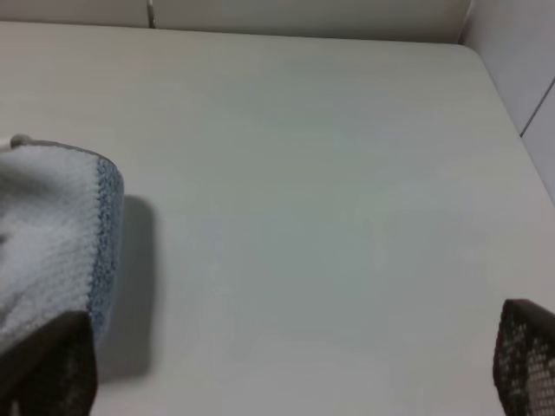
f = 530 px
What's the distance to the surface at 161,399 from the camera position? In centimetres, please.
36.5 centimetres
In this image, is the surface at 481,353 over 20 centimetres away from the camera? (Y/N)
Y
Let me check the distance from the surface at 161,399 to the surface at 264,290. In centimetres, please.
11.3 centimetres
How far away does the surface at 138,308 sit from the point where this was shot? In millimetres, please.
407 millimetres
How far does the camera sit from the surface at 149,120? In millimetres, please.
550 millimetres
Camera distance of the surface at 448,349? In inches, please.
16.1 inches
